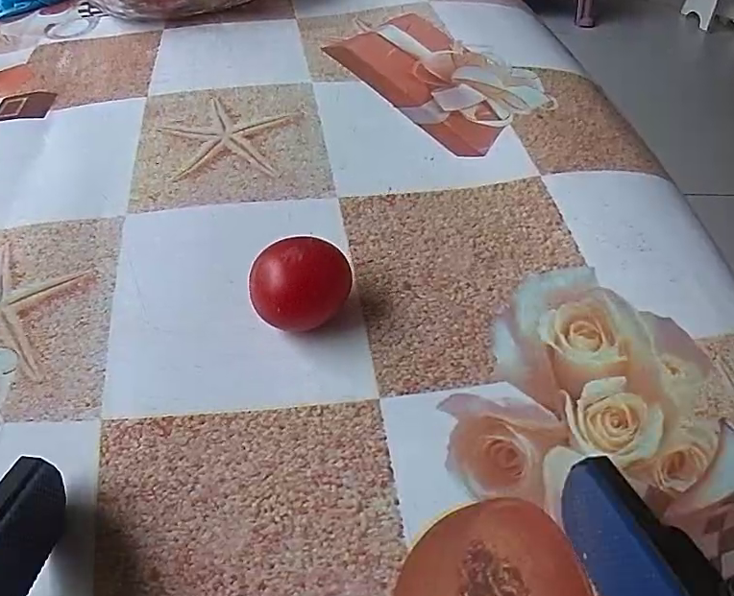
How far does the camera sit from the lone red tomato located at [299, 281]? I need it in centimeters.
Roughly 12.5cm.

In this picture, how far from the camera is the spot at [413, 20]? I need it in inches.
That's 9.6in.

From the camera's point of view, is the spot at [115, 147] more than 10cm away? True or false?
true

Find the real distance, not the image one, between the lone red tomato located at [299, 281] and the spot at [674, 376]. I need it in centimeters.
About 9.4cm.

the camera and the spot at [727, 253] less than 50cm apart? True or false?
false

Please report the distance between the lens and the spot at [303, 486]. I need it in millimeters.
114mm, roughly.

